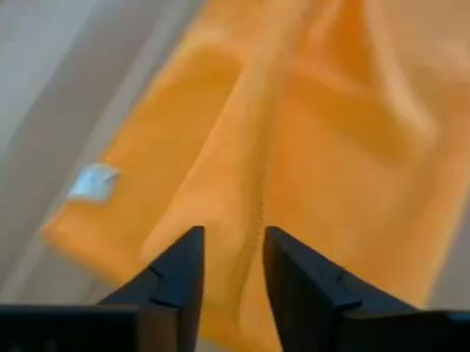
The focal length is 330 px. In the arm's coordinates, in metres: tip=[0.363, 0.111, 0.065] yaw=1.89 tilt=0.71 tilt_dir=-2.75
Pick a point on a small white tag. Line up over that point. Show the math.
Small white tag: at (94, 183)
Where the gripper would land: (235, 264)
Gap right in the picture ≈ -0.079 m
Gap up in the picture ≈ 0.047 m
Picture right, in the arm's axes = (cos(yaw), sin(yaw)) = (cos(1.89), sin(1.89)) = (-0.314, 0.949)
Picture up, in the arm's axes = (-sin(yaw), cos(yaw)) = (-0.949, -0.314)
Move = gap right · picture right + gap up · picture up = -0.079 · (-0.314, 0.949) + 0.047 · (-0.949, -0.314) = (-0.020, -0.090) m
Target = tip + move = (0.363, 0.111) + (-0.020, -0.090) = (0.343, 0.021) m
Distance to move = √((-0.020)² + (-0.090)²) = 0.092 m
Already lined up (within 0.02 m)? 0.092 ≥ 0.02, so no
